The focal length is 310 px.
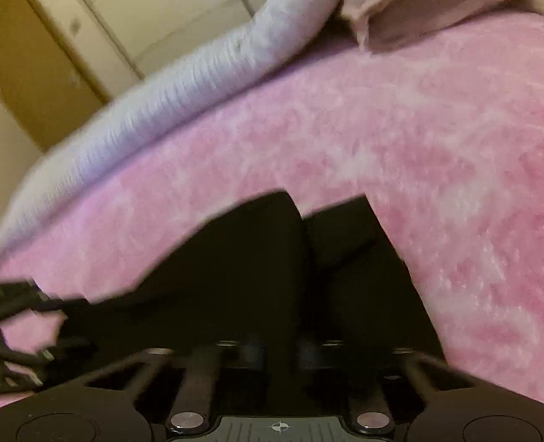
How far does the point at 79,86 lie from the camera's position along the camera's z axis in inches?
71.22

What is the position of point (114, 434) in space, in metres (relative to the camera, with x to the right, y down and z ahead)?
(-0.031, 0.040, 0.045)

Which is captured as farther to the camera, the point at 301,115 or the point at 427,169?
the point at 301,115

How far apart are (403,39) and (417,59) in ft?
0.398

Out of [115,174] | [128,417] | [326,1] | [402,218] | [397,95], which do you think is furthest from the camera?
[115,174]

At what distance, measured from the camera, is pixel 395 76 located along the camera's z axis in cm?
42.9

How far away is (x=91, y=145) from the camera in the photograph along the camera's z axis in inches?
30.48

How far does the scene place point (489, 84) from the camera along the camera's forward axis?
1.024ft

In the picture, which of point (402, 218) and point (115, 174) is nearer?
point (402, 218)

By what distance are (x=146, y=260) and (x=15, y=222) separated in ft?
3.073

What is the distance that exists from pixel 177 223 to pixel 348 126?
253 millimetres

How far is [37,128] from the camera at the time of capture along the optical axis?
1.901 m

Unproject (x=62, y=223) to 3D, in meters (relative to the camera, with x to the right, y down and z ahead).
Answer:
(-0.592, -0.007, 0.763)

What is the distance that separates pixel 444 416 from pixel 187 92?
761 millimetres

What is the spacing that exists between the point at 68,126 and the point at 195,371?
2538 mm

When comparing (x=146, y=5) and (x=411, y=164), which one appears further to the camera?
(x=146, y=5)

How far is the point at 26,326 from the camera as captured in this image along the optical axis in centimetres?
40.7

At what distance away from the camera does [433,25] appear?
49.3 cm

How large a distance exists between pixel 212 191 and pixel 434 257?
303 mm

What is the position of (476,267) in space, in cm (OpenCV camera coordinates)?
(13.9, 2.8, 18.4)

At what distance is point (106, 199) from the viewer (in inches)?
25.94

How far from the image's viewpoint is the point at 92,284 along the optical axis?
42.2 cm

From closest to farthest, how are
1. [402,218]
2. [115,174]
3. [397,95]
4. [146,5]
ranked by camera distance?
[402,218] < [397,95] < [115,174] < [146,5]
